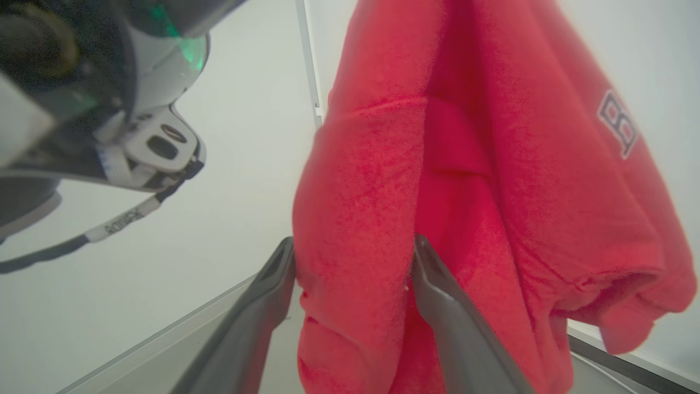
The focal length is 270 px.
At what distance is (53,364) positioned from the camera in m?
0.464

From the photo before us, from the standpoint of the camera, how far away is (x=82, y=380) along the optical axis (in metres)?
0.497

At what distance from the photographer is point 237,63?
61.7 cm

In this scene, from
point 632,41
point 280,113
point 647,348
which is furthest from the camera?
point 280,113

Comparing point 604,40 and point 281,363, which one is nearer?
point 604,40

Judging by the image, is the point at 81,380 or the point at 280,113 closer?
the point at 81,380

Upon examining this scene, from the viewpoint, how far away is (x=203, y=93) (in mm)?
574

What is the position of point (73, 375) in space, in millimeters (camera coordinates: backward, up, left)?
(-488, -303, 533)

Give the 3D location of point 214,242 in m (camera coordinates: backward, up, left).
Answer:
(-0.665, -0.060, 0.337)

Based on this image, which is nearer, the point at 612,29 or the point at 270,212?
the point at 612,29

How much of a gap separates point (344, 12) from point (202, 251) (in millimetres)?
683

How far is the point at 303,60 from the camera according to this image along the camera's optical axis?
730 mm

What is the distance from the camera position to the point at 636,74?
0.359m

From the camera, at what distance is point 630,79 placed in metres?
0.366

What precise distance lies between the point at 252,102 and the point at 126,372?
663mm

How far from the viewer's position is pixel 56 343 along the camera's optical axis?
18.15 inches

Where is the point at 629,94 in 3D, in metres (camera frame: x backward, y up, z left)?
(-0.373, 0.179, -0.408)

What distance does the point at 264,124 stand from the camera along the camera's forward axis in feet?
2.278

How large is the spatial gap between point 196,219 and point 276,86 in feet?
1.274

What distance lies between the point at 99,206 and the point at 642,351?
1046mm

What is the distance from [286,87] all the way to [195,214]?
398mm

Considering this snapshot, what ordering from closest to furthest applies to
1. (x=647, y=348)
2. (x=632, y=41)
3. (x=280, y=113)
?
(x=632, y=41) → (x=647, y=348) → (x=280, y=113)

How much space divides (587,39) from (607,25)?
0.027 meters
